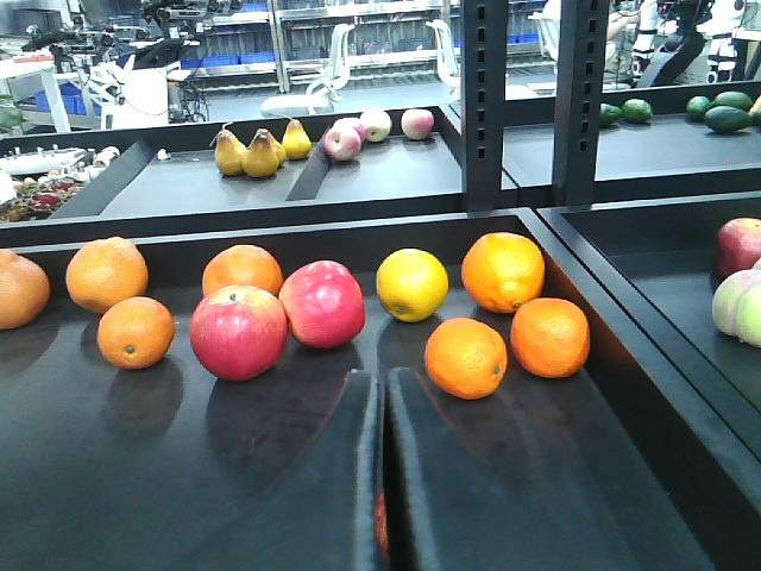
**Question:** What's the actual width across the lemon? Tell me briefly.
**Answer:** It's about 8 cm across.

